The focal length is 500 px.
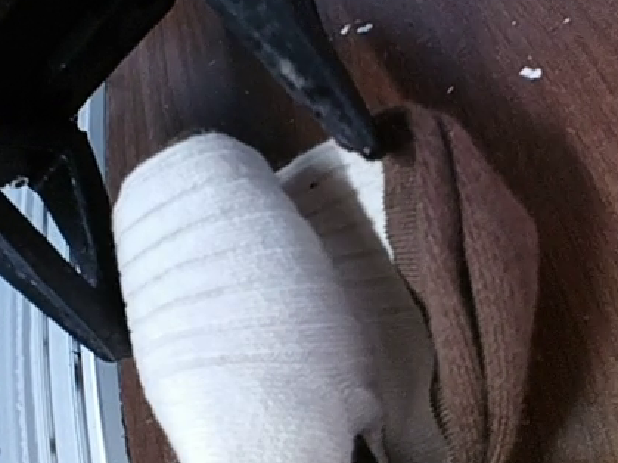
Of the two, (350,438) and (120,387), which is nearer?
(350,438)

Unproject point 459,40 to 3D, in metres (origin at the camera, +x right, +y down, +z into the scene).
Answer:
(0.036, -0.044, 0.108)

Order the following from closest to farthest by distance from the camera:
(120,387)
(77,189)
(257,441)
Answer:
(257,441) → (77,189) → (120,387)

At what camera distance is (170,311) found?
0.256 feet

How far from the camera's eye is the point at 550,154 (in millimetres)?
91

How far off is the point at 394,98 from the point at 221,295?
0.219 ft

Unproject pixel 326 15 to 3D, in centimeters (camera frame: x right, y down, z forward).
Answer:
(0.6, -6.2, 13.6)

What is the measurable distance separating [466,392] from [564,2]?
83mm

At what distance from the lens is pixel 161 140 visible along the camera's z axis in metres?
0.173

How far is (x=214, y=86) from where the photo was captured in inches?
6.34

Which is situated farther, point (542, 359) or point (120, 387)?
point (120, 387)

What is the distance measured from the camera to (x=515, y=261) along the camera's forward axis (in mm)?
77

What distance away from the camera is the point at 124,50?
128 millimetres

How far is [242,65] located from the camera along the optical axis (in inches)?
6.05

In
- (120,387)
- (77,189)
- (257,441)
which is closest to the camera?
(257,441)

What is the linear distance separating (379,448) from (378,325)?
0.89 inches

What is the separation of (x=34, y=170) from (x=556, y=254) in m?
0.129

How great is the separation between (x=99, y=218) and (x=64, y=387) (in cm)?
10.0

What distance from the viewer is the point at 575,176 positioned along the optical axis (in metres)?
0.087

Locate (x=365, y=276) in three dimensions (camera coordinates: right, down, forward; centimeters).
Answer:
(1.0, 0.8, 9.2)

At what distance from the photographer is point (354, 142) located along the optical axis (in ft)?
0.256

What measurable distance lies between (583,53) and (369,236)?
0.059 meters

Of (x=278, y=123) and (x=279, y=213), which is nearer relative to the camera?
(x=279, y=213)
